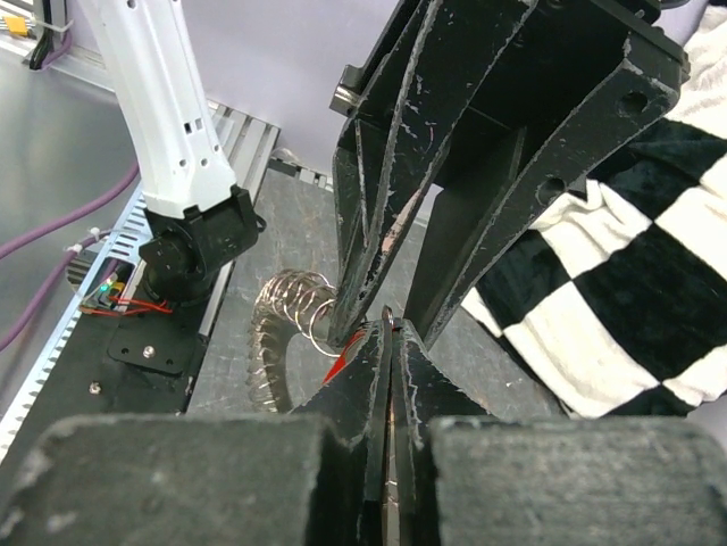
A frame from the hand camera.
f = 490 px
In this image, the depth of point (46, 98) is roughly 60.6 centimeters.
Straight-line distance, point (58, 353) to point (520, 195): 45.2 centimeters.
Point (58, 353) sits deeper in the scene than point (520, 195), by 30.6 centimeters.
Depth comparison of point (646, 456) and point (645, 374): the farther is point (645, 374).
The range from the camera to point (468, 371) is 62.4 centimeters.
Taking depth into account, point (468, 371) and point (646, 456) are 61.5 centimeters apart.
